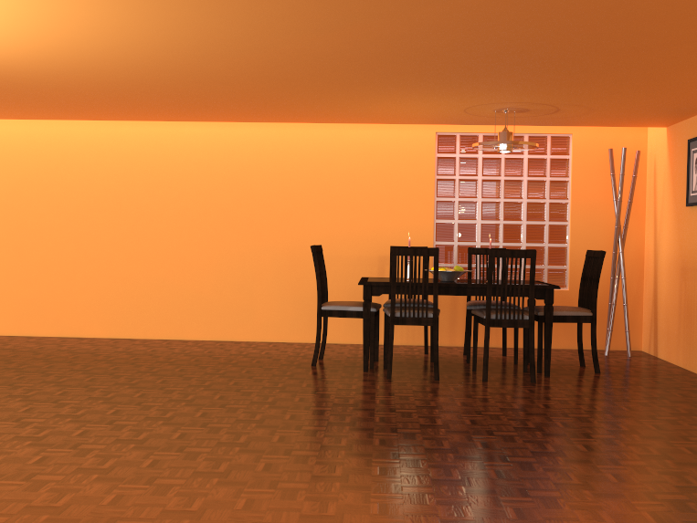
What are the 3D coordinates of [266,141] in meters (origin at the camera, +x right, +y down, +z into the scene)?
(-0.66, -0.97, 6.54)

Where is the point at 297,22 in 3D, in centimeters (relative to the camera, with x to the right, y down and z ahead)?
(-21, -97, 329)

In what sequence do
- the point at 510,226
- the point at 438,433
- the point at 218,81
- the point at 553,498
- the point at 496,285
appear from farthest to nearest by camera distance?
the point at 510,226, the point at 496,285, the point at 218,81, the point at 438,433, the point at 553,498

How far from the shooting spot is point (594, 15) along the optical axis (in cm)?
312

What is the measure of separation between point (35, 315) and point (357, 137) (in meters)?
3.01

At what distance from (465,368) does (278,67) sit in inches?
93.8

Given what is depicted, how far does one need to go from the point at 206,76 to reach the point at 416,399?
2076 millimetres

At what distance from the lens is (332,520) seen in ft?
7.87

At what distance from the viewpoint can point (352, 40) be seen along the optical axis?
3.57m

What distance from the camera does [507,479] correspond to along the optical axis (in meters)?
2.85

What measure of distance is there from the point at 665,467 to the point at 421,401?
1437mm

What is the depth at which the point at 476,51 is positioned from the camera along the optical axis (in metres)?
3.73

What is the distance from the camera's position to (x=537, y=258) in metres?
6.49

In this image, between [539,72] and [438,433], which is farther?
[539,72]

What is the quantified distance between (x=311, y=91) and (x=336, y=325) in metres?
2.31

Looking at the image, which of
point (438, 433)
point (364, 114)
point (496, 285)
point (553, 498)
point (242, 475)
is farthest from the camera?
point (364, 114)

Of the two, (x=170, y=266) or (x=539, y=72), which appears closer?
(x=539, y=72)

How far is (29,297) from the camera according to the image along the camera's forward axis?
664 cm

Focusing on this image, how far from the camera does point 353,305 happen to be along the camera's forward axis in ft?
17.4

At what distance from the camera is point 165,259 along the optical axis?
259 inches

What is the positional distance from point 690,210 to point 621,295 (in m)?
1.14

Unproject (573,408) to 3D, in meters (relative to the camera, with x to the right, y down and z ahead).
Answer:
(1.14, 0.75, 4.12)
